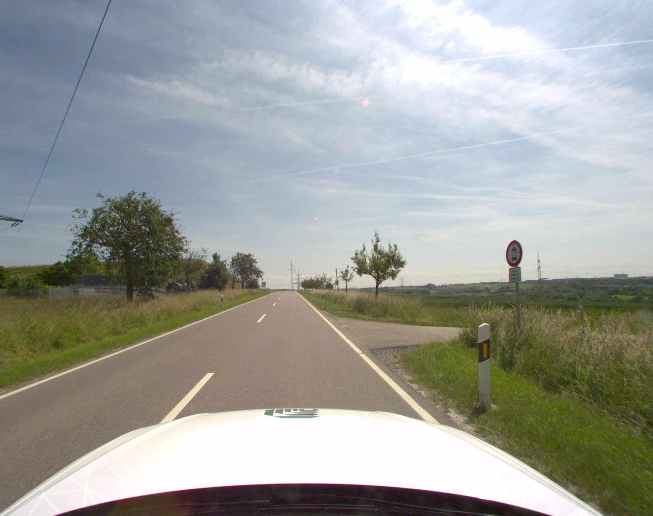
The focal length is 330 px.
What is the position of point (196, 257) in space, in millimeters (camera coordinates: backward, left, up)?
(-27343, 11286, 21)

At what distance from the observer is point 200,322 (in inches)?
587

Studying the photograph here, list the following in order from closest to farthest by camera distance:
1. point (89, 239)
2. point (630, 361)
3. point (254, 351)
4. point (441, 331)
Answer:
point (630, 361) < point (254, 351) < point (441, 331) < point (89, 239)

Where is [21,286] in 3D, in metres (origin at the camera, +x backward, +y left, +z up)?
(-47.73, 49.48, -4.46)

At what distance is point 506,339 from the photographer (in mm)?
7495

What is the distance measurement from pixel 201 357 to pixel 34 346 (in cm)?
520

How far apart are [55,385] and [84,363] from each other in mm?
2023

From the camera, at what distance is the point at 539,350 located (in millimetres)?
6207

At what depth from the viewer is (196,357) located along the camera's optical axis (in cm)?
681

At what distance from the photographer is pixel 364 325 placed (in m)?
13.0

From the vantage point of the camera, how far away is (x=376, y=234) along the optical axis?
21911mm

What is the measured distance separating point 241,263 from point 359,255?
38.6m

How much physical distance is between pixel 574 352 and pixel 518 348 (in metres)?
1.16

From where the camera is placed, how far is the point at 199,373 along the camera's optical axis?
5.53 meters

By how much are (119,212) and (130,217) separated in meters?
1.24

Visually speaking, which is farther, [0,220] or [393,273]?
[0,220]

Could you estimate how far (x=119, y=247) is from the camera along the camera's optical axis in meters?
15.7

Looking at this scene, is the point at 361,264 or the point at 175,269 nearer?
the point at 175,269

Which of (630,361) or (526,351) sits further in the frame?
(526,351)

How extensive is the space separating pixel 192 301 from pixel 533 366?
21.4 meters

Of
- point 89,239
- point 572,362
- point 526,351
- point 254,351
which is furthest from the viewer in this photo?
point 89,239

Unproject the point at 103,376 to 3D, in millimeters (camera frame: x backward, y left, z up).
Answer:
(-5356, 4025, -2106)

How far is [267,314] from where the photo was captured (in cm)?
1755
